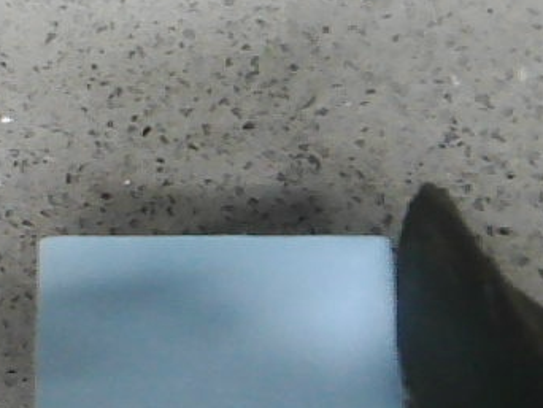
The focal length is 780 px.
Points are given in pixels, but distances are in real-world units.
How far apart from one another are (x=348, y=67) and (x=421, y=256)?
0.094 m

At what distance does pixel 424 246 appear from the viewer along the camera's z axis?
0.113 meters

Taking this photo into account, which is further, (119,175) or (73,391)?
(119,175)

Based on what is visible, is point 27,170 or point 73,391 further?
point 27,170

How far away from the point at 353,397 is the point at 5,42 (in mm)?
125

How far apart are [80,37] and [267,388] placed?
109mm

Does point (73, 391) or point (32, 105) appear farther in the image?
point (32, 105)

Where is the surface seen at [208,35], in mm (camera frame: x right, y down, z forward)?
(-16, -43, 197)

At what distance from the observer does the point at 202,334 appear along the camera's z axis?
0.129 metres

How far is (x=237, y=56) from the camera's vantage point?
197 mm

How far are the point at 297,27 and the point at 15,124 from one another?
76 mm

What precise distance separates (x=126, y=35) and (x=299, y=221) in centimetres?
6.5

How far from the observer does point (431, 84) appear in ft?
0.654

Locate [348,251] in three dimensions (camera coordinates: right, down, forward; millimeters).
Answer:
(13, 8, 133)

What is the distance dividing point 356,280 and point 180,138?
2.99 inches

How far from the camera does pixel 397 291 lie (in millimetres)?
126

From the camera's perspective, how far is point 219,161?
7.58 inches

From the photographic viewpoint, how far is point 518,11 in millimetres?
204

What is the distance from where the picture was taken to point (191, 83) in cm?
19.5

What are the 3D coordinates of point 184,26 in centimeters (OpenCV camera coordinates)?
(-2.2, -4.6, 19.7)

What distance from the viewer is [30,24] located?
19.4cm
